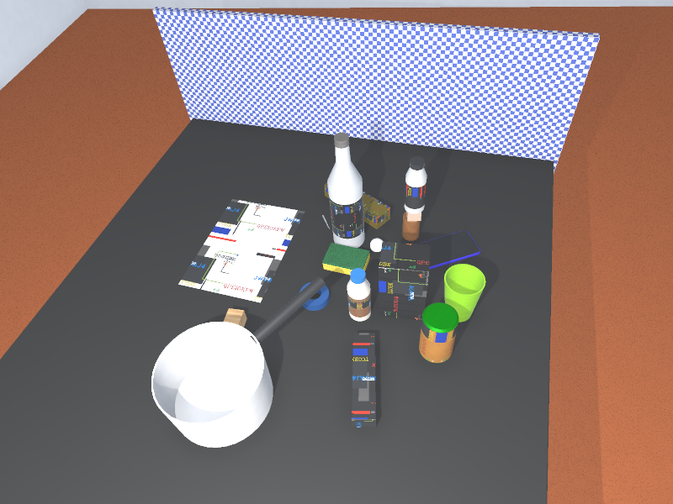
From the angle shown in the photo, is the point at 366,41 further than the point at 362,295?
Yes

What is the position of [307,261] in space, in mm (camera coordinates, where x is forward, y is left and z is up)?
(1172, 69, -23)

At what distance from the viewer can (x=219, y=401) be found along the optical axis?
37.46 inches

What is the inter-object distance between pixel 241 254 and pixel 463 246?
1.737ft

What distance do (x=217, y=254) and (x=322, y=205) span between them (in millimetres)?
298

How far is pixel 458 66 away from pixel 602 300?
1.199 metres

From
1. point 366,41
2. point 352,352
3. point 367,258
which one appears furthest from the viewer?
point 366,41

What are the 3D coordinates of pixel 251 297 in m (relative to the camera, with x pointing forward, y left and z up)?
(1.113, 0.191, -0.103)

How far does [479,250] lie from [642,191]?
5.232 feet

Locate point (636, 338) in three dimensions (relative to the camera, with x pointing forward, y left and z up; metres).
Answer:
(1.800, -1.094, -0.317)

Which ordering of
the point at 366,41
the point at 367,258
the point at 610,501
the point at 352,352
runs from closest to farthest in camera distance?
the point at 352,352 → the point at 367,258 → the point at 366,41 → the point at 610,501

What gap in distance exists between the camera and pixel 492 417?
2.946 feet

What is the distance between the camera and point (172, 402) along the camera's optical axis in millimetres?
945

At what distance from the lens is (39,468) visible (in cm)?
89.7

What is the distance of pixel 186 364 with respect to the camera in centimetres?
97.9

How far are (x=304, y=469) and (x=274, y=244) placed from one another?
541 millimetres

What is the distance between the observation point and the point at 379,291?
988 mm

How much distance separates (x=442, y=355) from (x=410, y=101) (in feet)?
2.351

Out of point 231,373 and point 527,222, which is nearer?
point 231,373

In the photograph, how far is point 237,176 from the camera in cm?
139.4

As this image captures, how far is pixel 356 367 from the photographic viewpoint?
0.944 m

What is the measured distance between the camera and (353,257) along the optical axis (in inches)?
44.62

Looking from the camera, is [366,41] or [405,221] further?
[366,41]
